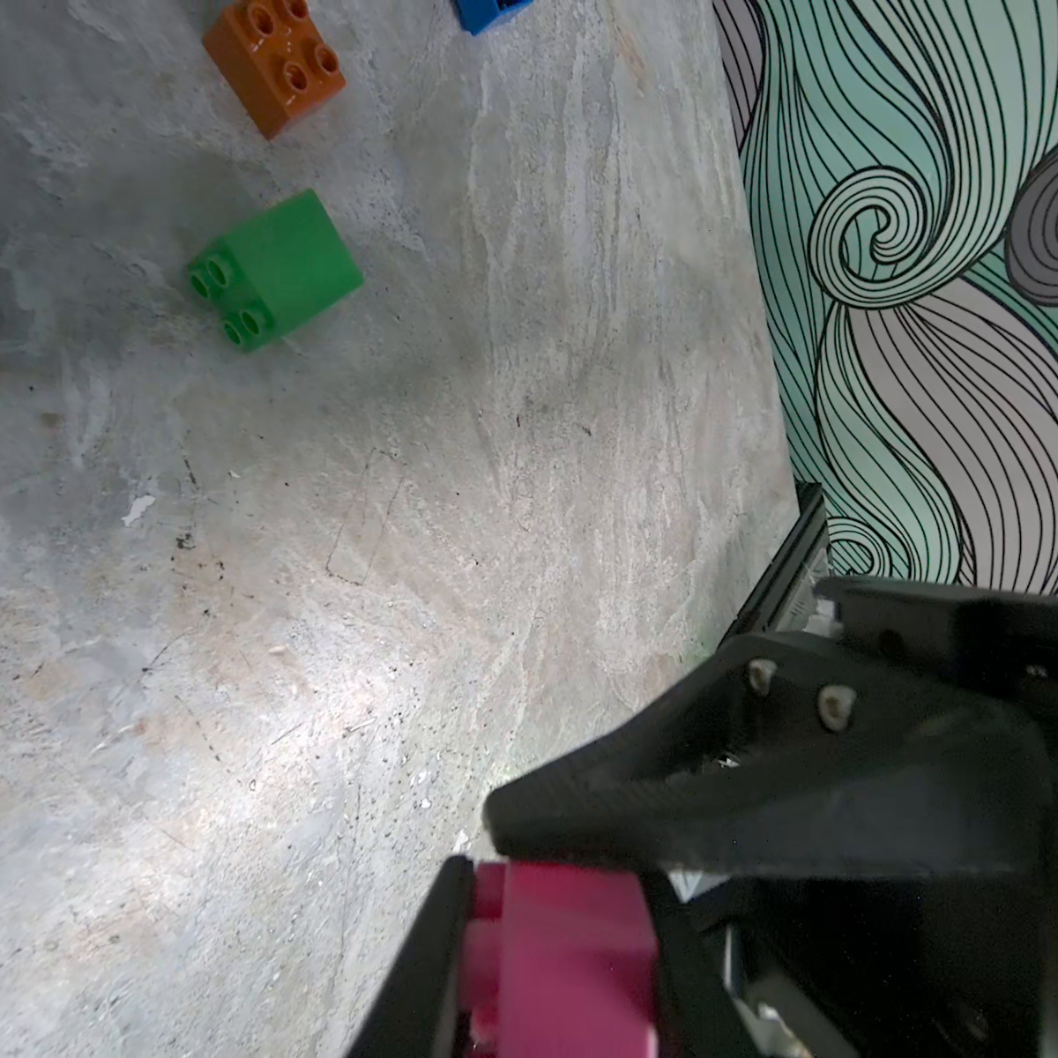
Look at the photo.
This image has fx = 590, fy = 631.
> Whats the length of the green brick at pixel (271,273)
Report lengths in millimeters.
Best guess, 48 mm.
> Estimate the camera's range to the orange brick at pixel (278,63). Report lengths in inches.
Estimated at 8.3 in.
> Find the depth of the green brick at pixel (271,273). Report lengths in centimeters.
Somewhere near 19.7 cm.
